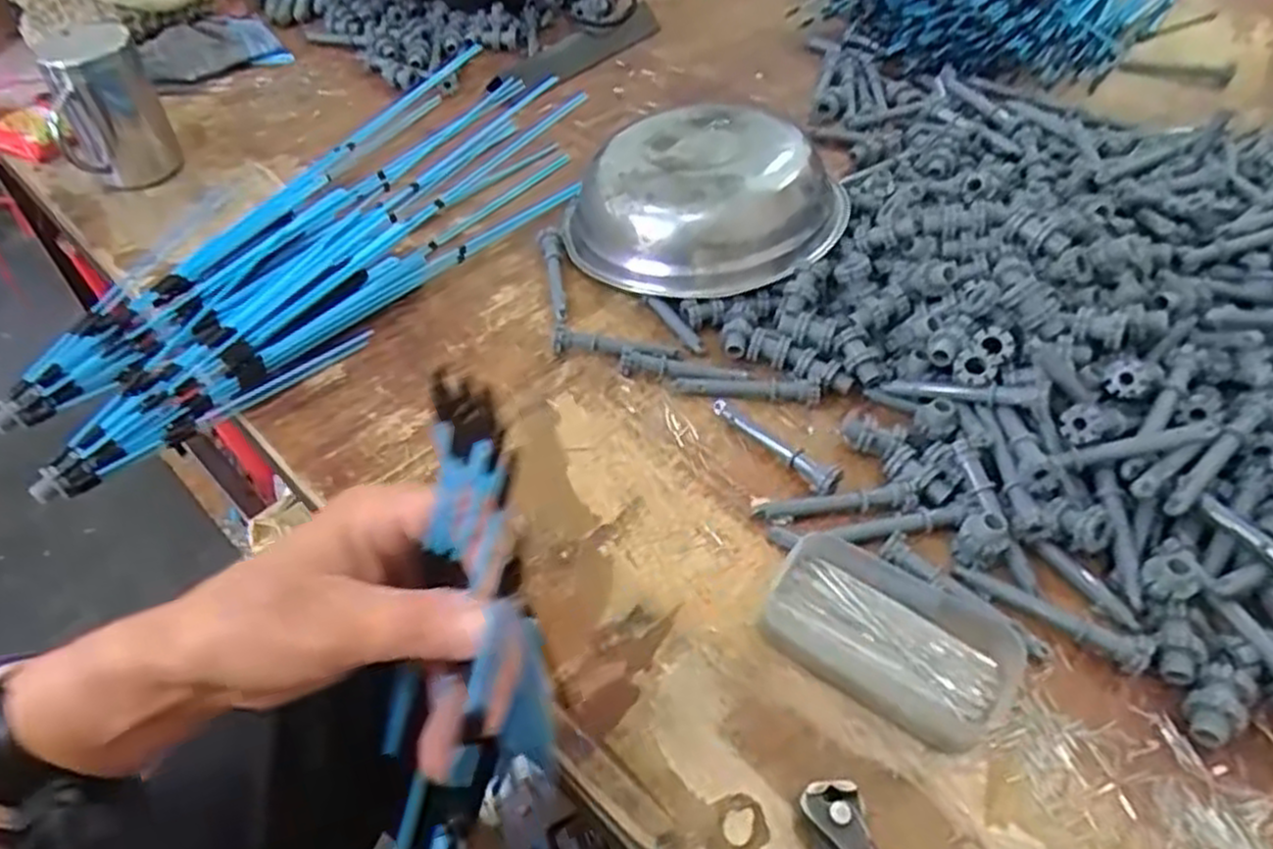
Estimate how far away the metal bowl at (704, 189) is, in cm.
63.8
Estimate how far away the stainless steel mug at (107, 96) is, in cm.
75.1
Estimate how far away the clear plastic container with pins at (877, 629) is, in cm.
41.6
